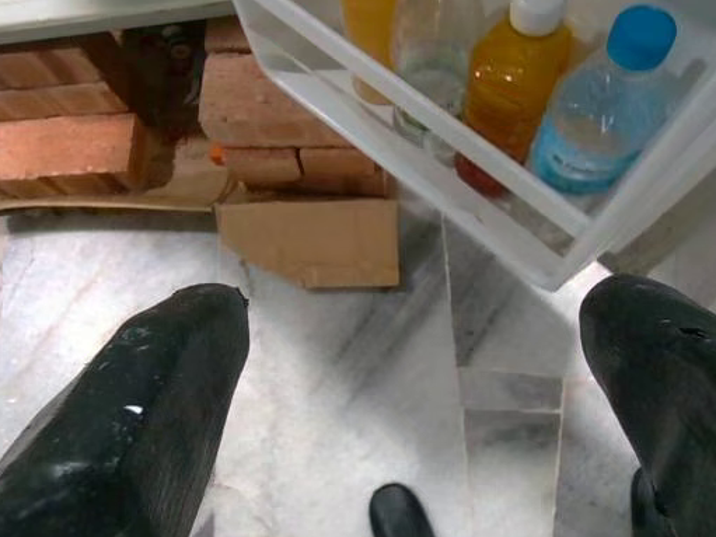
What's the range from the camera to the door shelf @ 398,143?
44.0 centimetres
Estimate how far from the lens the marble floor @ 343,369 is.
73.1 centimetres
How much is the distance from the surface at 48,419 to the door shelf @ 398,143?
39.9 centimetres
Compared with the surface at 509,309, is the surface at 109,432 closer to the camera? (Y/N)
Y
Looking at this photo, what's the depth of the surface at 236,292?
10.4 centimetres
